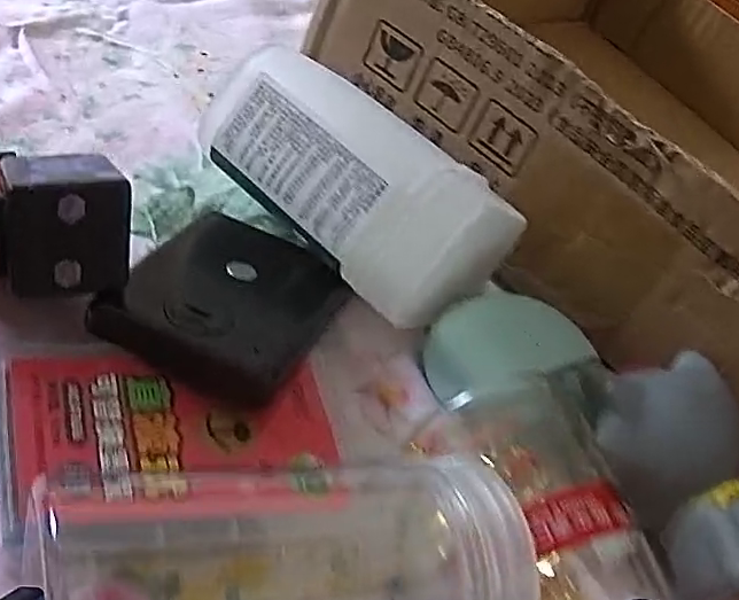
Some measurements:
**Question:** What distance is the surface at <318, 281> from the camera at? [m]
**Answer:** 0.234 m or so.

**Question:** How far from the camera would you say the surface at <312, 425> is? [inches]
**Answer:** About 8.1 in from the camera.

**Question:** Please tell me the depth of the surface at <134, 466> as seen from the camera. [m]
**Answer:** About 0.180 m from the camera.

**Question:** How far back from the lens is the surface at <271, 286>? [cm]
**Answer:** About 22.5 cm from the camera.

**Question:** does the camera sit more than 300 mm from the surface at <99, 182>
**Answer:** No

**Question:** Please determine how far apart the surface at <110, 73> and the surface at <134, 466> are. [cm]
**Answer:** Approximately 17.1 cm.

